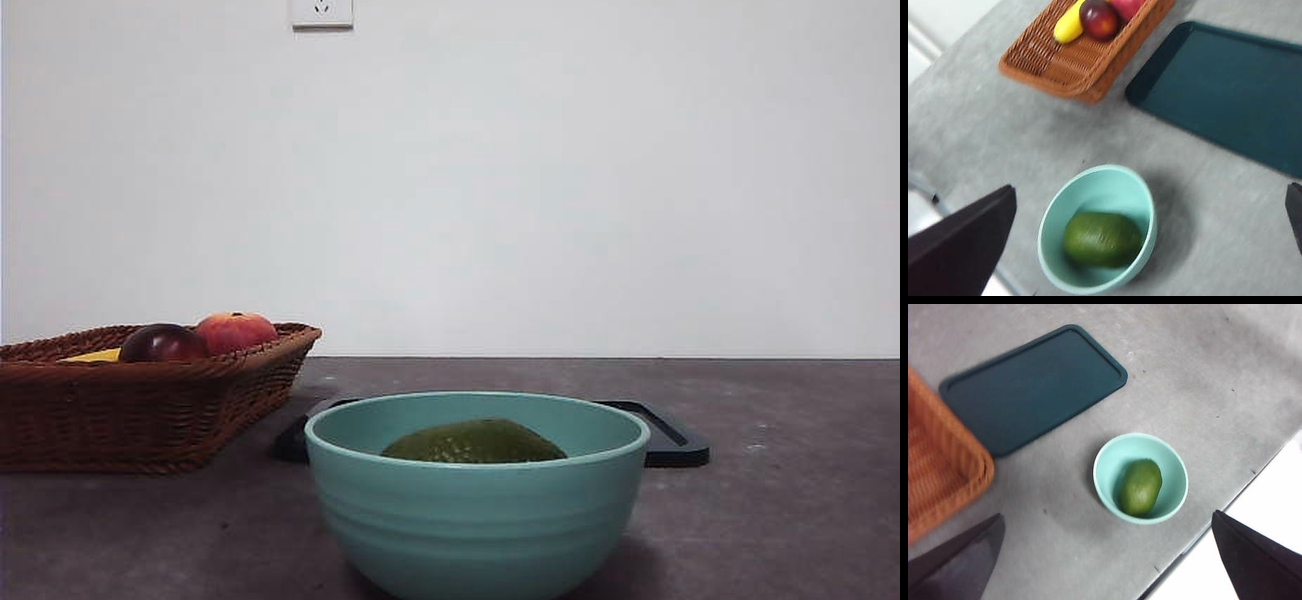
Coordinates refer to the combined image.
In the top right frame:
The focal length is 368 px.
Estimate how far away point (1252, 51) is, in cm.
47.4
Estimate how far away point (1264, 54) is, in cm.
46.4
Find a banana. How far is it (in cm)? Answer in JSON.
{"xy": [1070, 25], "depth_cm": 57.3}
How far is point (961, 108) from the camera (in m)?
0.629
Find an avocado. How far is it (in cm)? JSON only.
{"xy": [1101, 238], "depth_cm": 34.2}
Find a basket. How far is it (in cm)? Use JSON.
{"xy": [1046, 60], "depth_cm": 59.6}
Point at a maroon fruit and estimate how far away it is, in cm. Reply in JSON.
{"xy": [1099, 16], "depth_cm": 53.9}
